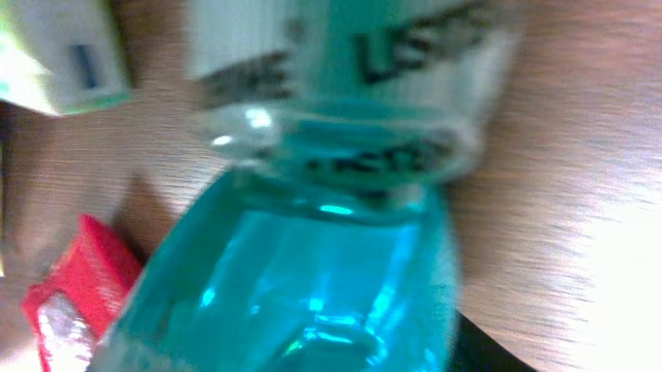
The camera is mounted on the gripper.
**Question:** the mouthwash bottle relative to the jaws, all three axes please
**Answer:** 0.5 inches right, 2.0 inches up and 0.1 inches back

